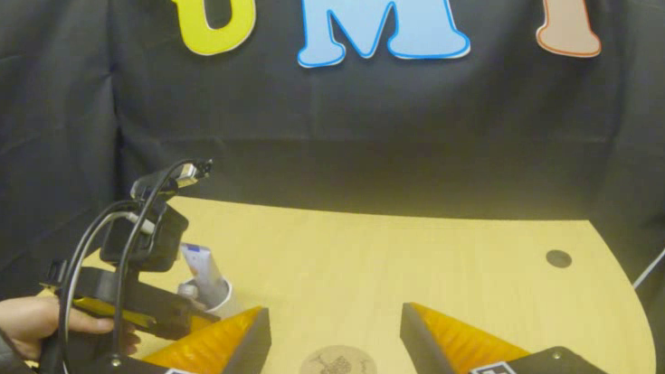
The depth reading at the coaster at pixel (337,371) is 27.5 cm.
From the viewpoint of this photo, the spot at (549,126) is 42.5 cm away.
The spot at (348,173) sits 64.7 cm from the camera.
